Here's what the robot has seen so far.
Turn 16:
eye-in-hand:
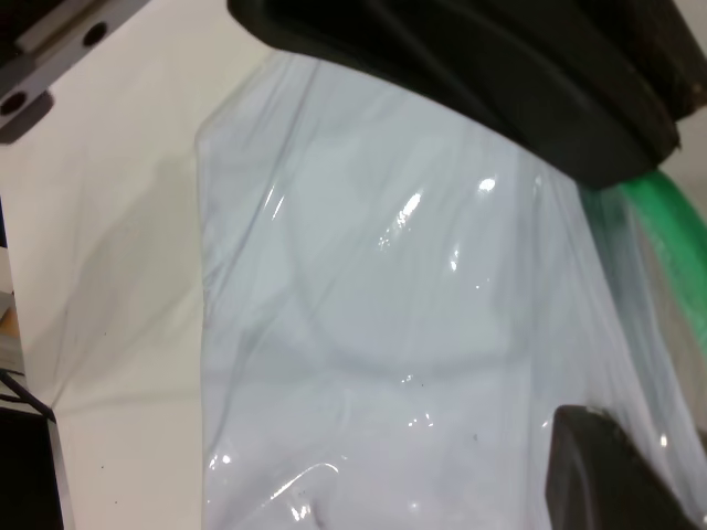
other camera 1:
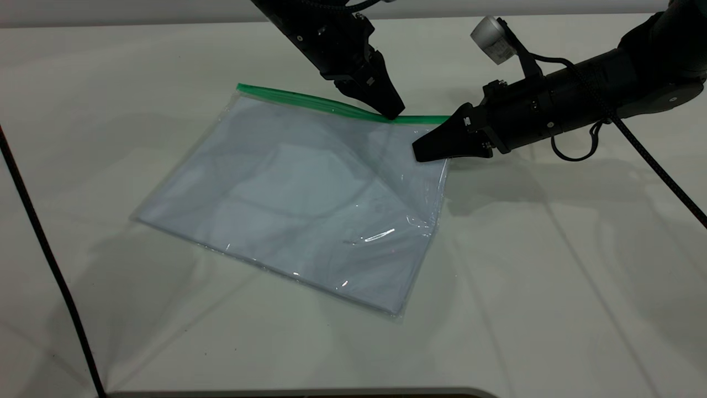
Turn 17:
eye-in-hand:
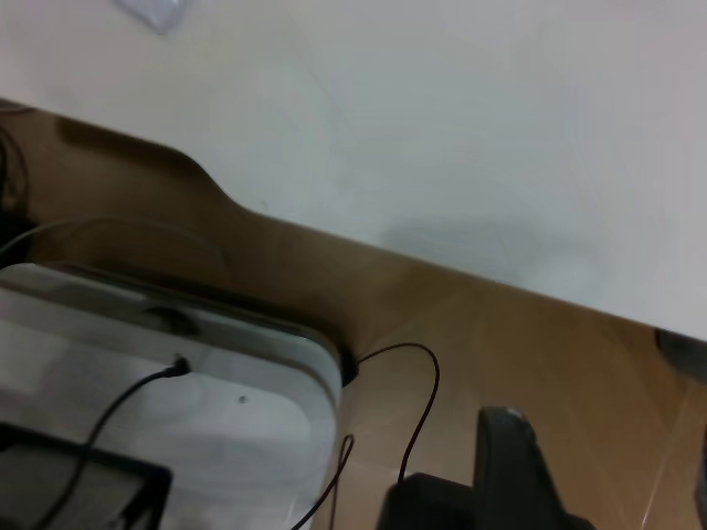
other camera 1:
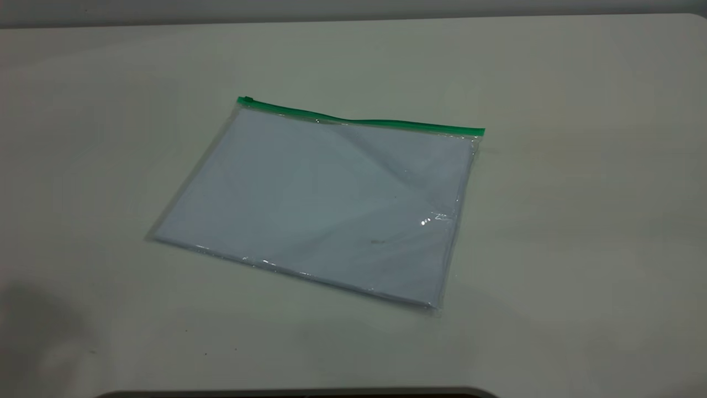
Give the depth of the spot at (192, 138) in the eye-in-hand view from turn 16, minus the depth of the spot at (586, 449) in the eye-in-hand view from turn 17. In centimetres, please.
-93.1 centimetres

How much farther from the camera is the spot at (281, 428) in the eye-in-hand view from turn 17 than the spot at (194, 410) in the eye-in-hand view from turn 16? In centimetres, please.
44.6 centimetres

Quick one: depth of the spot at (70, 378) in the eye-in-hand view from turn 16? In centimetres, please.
41.4 centimetres

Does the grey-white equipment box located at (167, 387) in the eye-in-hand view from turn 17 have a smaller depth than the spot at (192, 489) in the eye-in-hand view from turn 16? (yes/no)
no

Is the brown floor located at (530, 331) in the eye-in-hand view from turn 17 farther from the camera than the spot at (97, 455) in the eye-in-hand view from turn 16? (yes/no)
yes

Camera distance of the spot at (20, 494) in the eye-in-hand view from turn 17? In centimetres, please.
64.8 centimetres

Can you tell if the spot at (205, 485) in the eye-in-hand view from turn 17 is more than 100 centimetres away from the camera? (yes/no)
no

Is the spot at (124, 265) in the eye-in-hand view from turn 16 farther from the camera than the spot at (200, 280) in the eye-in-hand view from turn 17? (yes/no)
no

